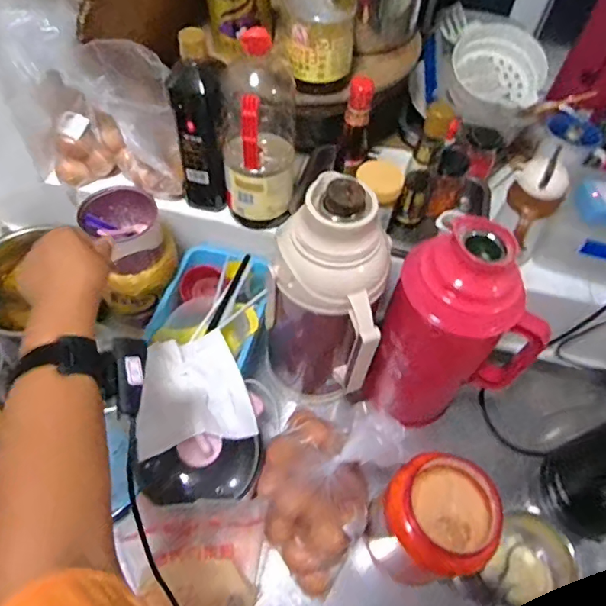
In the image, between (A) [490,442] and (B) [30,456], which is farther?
(A) [490,442]

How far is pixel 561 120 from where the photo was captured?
776 mm

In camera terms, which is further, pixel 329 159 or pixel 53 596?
pixel 329 159

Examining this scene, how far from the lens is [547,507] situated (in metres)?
0.713

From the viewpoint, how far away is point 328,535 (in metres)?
0.605

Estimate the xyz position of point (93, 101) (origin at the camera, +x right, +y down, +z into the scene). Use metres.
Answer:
(-0.302, -0.291, 0.686)

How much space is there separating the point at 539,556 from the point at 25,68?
3.164 ft

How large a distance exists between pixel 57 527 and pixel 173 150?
0.586 meters

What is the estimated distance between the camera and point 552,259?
29.35 inches

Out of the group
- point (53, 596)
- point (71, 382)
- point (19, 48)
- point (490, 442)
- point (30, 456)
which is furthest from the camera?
point (490, 442)

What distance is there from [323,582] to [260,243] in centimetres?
50.7

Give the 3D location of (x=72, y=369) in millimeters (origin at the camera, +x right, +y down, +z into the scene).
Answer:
(-177, 51, 365)

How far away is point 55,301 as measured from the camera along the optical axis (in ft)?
1.303

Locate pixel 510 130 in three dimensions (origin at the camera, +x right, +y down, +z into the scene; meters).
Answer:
(0.343, -0.285, 0.788)

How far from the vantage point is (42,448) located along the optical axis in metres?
0.318

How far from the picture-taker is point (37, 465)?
1.016ft

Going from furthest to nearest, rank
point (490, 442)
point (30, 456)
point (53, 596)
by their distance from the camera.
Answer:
point (490, 442), point (30, 456), point (53, 596)

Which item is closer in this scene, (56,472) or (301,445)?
(56,472)

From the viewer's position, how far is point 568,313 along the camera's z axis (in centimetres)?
76.1

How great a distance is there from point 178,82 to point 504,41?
562 millimetres

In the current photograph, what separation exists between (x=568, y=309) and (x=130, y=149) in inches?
28.77

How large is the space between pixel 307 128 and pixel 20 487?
2.350ft

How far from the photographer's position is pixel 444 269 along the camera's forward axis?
0.547m
